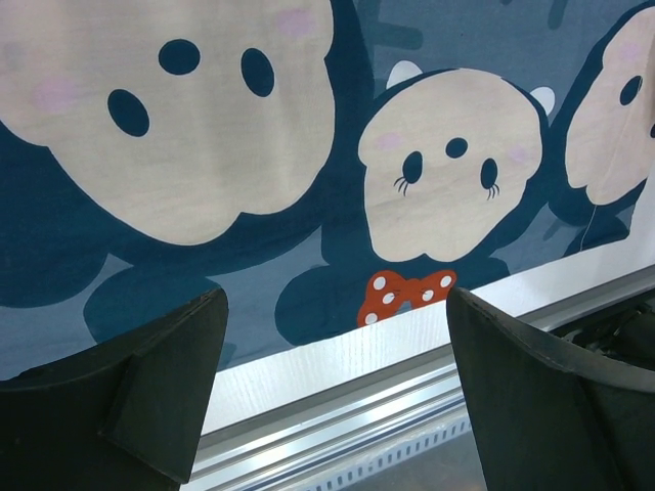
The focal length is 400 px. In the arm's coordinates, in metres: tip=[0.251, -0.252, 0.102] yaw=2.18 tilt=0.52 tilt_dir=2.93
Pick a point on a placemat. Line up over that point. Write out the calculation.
Placemat: at (338, 153)
Going straight down, the gripper lands at: (276, 210)
Offset right in the picture: about 0.035 m
Offset up in the picture: about 0.028 m
Picture right, in the arm's axes = (cos(yaw), sin(yaw)) = (cos(2.18), sin(2.18)) = (-0.572, 0.820)
Picture up, in the arm's axes = (-sin(yaw), cos(yaw)) = (-0.820, -0.572)
Move = offset right * picture right + offset up * picture up = 0.035 * (-0.572, 0.820) + 0.028 * (-0.820, -0.572) = (-0.043, 0.013) m
Goal = tip + move = (0.251, -0.252) + (-0.043, 0.013) = (0.208, -0.239) m
Distance to move = sqrt((-0.043)^2 + 0.013^2) = 0.045 m
Lined up to begin with (within 0.02 m)? 0.045 >= 0.02, so no
